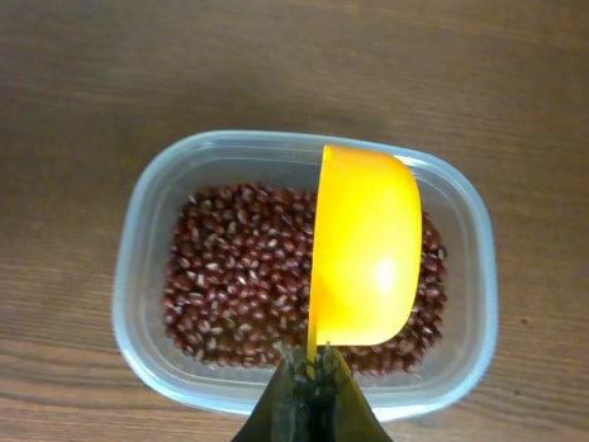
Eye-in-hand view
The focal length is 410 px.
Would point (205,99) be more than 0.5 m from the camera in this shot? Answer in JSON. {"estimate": false}
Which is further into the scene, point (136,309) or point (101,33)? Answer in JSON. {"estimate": "point (101,33)"}
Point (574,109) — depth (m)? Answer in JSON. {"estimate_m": 0.293}
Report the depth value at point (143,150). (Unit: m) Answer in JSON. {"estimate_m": 0.259}
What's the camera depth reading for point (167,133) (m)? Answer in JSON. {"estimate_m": 0.263}
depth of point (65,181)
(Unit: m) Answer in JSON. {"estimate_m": 0.250}
